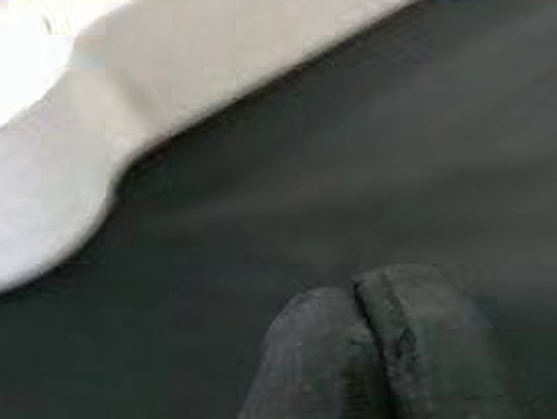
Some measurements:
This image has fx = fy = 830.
Question: Find the depth of pixel (388, 315). Give it in mm. No need to be exact. Write numbers in words.
Answer: seventy-eight millimetres

Question: Find the depth of pixel (474, 356). Give it in mm. No need to be exact. Write numbers in words.
Answer: seventy-one millimetres

Question: Find the depth of pixel (394, 317). Give it in mm. No need to be exact. Write numbers in words.
Answer: seventy-seven millimetres

